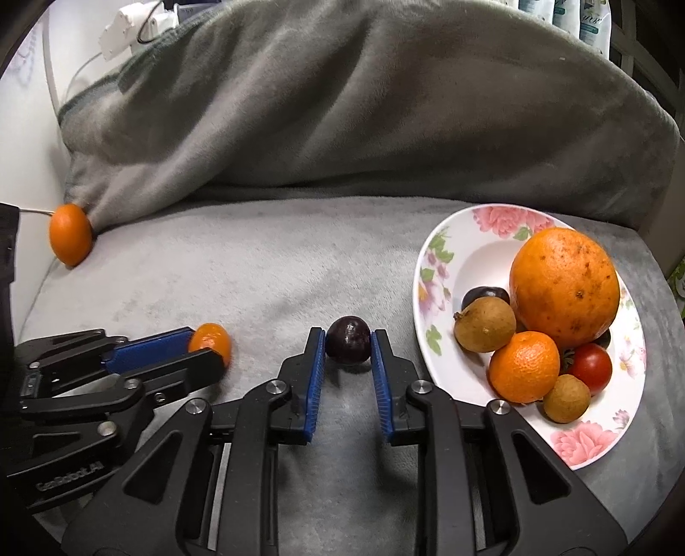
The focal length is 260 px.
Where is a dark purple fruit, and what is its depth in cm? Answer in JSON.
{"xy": [348, 339], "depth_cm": 11.4}
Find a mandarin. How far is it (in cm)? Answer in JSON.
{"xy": [524, 366], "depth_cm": 9.0}
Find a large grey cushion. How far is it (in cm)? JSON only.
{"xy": [364, 107], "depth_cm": 14.9}
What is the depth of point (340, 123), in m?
0.159
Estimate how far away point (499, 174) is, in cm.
17.8
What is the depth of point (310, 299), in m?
0.151
